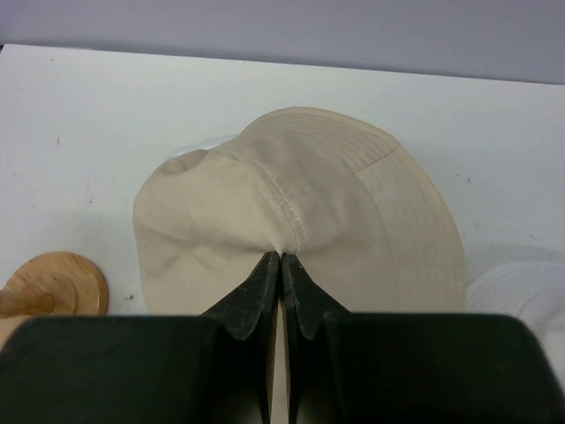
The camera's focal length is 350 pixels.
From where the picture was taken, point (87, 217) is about 20.7 in away.
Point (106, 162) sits 21.7 in from the camera.
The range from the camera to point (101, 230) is 20.4 in.
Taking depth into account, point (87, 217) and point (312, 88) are 15.8 in apart.
